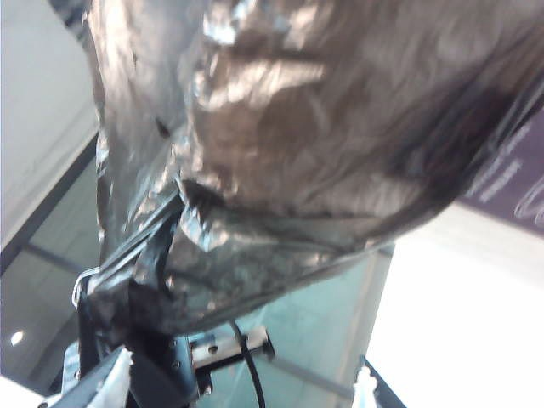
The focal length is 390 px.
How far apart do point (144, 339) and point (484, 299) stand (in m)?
0.360

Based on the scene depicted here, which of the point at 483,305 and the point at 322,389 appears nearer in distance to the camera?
the point at 483,305

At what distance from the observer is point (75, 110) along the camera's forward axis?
8.544ft

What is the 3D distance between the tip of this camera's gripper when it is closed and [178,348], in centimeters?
14.2

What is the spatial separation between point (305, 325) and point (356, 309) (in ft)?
1.301

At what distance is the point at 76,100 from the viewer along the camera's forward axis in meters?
2.578

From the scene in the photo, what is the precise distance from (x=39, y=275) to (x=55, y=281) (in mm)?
159

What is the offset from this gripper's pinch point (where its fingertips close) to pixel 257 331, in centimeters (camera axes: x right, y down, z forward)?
(-0.4, 4.9, 16.5)

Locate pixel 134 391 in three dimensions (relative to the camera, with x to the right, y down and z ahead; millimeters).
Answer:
(-76, 100, 207)

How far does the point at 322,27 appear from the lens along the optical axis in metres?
0.096

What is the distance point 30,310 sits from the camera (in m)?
2.790

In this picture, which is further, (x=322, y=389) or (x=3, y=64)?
(x=322, y=389)

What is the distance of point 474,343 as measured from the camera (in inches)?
15.67

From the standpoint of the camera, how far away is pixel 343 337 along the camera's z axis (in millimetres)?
2748

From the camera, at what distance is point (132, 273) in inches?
6.94

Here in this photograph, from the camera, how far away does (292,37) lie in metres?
0.100

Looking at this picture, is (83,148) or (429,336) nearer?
(429,336)

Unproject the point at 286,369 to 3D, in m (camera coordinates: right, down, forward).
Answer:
(0.061, 1.127, 2.626)

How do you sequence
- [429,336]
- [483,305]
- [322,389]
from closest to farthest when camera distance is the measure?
[483,305] → [429,336] → [322,389]

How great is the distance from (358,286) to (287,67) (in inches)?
115.00

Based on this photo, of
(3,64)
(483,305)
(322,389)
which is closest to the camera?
(483,305)

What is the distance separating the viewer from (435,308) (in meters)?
0.516

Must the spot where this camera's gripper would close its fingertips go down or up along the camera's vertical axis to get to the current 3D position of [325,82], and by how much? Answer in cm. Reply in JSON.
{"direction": "up", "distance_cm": 7.0}

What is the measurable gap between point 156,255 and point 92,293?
41 mm

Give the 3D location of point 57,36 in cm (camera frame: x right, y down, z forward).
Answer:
(-128.9, -97.9, 227.6)

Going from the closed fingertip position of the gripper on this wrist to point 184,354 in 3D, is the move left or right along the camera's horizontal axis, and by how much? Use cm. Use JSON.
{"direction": "left", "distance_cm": 4.4}

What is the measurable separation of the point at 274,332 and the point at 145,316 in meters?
2.651
